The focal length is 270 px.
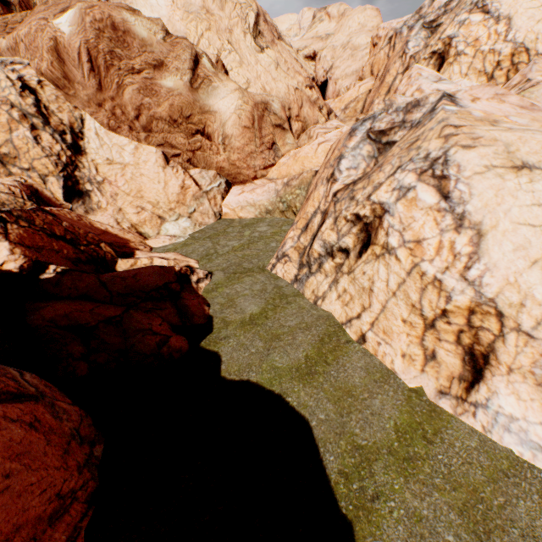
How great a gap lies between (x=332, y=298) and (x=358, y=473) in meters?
5.56

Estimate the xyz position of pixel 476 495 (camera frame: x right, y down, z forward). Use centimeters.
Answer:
(409, 448, 540)

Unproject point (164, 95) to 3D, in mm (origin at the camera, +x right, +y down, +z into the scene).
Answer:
(-7611, -12584, 19406)

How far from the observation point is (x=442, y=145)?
24.6 ft

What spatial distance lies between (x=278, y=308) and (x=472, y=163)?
7.66 m

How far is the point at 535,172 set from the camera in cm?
655

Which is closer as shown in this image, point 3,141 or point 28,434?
point 28,434

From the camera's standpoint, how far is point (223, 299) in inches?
467

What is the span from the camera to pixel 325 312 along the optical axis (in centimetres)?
1068

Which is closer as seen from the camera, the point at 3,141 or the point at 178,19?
the point at 3,141

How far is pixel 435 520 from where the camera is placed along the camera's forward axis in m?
5.15

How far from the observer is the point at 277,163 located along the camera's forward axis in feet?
79.4

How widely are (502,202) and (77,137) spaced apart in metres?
23.8

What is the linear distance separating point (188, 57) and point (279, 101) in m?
8.05

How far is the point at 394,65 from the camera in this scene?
95.2 ft

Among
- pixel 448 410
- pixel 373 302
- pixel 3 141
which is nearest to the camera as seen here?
pixel 448 410

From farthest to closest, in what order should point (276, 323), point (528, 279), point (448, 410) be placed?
point (276, 323), point (448, 410), point (528, 279)

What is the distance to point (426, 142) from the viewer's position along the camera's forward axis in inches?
309

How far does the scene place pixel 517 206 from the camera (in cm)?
637

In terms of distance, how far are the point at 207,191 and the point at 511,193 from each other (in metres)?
18.8

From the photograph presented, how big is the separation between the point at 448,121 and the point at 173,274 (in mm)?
11217

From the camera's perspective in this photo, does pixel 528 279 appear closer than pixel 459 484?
No

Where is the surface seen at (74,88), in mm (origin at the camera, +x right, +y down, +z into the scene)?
(-13282, -12311, 18281)
